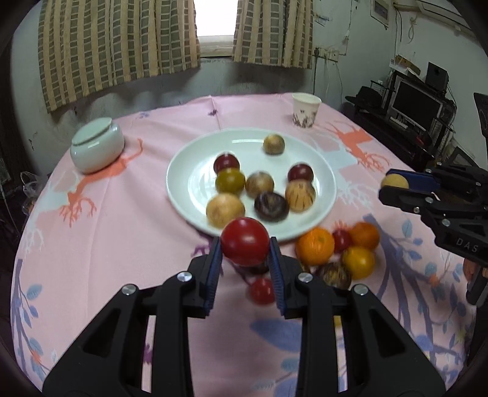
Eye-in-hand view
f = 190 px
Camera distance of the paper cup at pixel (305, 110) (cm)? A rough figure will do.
Estimated at 39 centimeters.
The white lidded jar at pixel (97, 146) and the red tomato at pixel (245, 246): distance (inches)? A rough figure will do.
That's roughly 14 inches.
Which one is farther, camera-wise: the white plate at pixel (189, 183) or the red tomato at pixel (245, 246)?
My answer is the white plate.
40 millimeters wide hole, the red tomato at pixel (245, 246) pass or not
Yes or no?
yes
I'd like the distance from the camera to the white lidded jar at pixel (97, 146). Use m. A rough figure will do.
Estimated at 0.28 meters.
